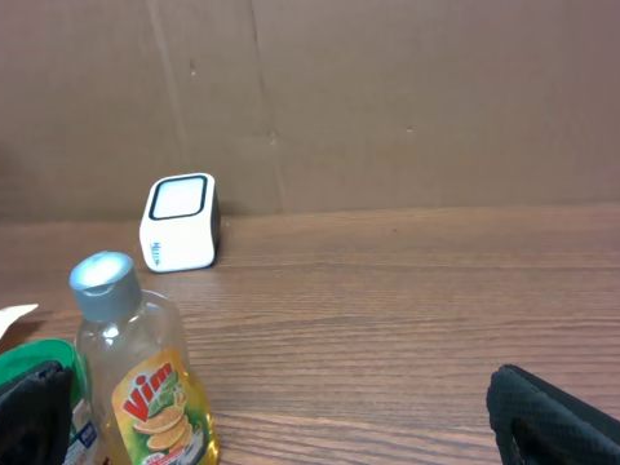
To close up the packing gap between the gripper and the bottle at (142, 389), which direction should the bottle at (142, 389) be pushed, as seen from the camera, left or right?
Right.
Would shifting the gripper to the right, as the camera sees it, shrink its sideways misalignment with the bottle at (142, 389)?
No.
